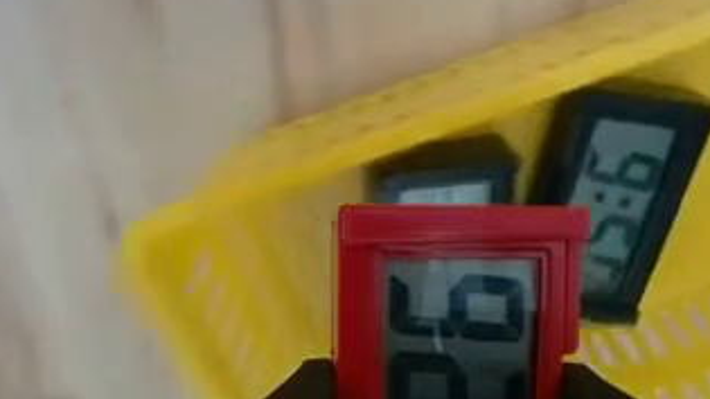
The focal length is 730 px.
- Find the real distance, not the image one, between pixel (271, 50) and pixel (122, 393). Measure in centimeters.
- 10.6cm
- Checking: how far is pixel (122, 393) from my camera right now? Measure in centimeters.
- 20.5cm
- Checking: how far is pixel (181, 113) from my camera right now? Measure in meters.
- 0.175m
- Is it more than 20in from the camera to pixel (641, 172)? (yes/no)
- no
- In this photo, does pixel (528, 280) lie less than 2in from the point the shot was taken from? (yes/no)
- no
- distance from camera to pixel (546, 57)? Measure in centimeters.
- 13.9cm
